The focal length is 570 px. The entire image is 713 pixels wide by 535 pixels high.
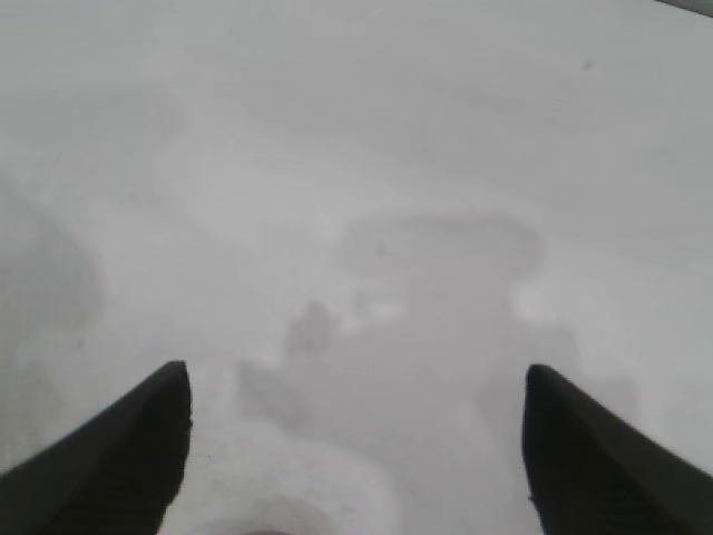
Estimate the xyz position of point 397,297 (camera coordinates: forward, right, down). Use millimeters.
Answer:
(237, 15, 17)

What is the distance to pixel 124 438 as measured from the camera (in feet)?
0.291

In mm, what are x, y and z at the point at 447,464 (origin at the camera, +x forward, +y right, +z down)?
(228, 35, 83)

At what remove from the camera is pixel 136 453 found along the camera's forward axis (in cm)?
8.6

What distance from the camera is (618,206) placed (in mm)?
227

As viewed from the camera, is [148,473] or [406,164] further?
[406,164]

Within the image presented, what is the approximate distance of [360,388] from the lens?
236 mm

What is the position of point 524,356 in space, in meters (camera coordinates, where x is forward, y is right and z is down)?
(0.228, 0.065, 0.040)

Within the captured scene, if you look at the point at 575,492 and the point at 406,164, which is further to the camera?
the point at 406,164

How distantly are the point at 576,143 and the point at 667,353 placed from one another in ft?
0.292

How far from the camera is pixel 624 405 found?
0.221m

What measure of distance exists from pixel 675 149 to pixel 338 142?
0.443 feet

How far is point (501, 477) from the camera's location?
0.225 meters

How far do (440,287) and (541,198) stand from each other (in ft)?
0.178

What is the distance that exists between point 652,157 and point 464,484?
0.488ft

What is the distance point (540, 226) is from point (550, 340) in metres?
0.045

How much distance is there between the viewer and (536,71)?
9.33 inches

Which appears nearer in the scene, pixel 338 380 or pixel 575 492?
pixel 575 492

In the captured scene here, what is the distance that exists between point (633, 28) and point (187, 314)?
220mm

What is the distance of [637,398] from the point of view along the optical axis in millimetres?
220

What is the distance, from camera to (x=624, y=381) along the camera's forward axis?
0.221 metres
